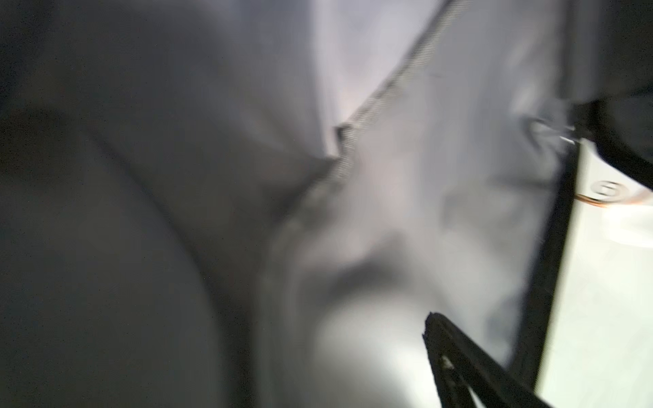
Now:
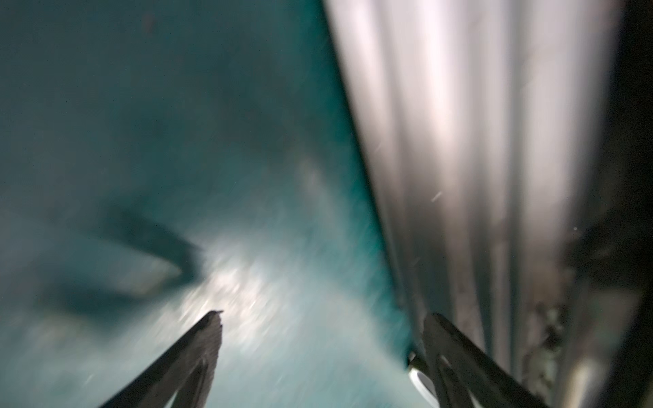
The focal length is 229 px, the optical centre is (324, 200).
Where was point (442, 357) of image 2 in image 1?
on the gripper
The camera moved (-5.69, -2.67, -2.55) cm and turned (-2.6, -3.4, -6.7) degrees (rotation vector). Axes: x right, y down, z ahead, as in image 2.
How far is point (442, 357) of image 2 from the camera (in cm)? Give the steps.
Same point in image 1: it moves with the camera, so can't triangulate
Depth ≈ 8.3 cm
